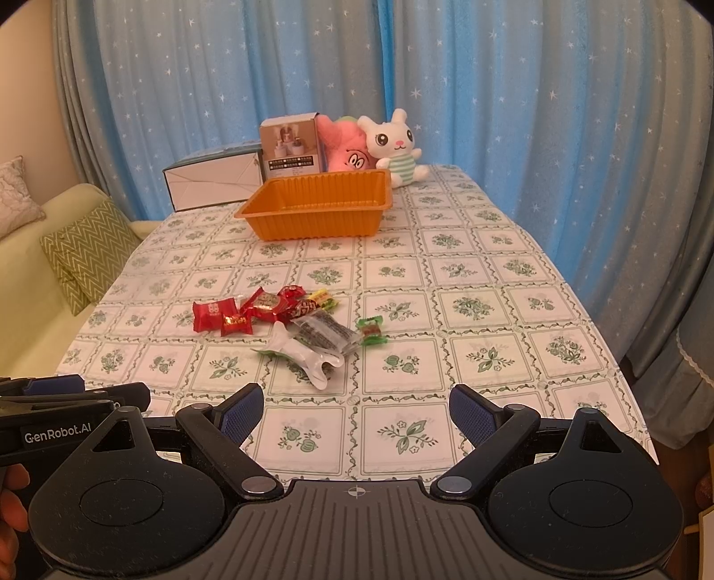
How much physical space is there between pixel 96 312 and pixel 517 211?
1180 millimetres

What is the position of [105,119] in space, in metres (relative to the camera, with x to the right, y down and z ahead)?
(-1.161, -0.878, 1.028)

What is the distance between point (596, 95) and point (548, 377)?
0.92 m

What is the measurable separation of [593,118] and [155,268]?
47.92 inches

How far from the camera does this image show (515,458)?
0.226 ft

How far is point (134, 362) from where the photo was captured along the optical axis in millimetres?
387

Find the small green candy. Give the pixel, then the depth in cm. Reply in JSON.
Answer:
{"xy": [371, 333], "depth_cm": 38.4}

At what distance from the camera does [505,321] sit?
0.40 meters

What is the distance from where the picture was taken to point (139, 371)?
0.37 m

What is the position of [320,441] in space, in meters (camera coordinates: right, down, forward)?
(-0.034, 0.125, 0.297)

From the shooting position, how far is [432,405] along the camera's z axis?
317mm

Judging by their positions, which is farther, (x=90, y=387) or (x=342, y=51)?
(x=342, y=51)

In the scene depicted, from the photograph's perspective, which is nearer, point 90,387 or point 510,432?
point 510,432

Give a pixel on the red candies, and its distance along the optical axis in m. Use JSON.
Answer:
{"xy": [223, 317], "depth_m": 0.412}

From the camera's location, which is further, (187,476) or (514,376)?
(514,376)

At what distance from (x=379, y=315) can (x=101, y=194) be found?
1.53 m

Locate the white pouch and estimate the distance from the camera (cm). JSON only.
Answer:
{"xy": [308, 357], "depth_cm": 35.0}

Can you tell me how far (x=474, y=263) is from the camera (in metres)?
0.50

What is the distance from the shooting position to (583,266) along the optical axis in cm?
105.2

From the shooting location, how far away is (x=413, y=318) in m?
0.41
